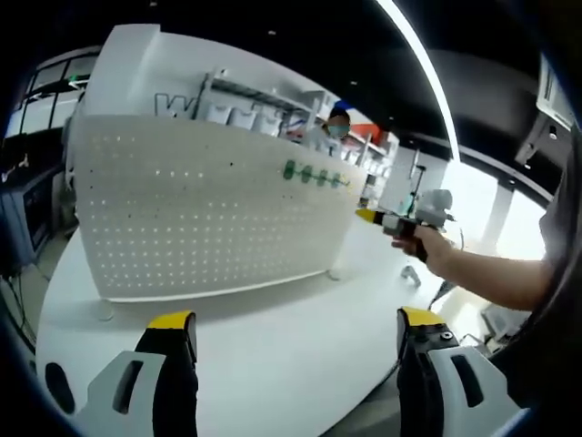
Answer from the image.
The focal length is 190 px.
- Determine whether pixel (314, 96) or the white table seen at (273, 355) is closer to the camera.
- the white table seen at (273, 355)
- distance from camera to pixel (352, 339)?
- 39.3 centimetres
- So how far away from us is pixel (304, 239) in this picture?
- 52.3 centimetres
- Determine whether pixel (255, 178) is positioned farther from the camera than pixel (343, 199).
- nope
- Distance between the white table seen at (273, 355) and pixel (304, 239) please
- 30.7 centimetres
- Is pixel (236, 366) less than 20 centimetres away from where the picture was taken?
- nope
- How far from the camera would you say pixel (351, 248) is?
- 92.2 centimetres
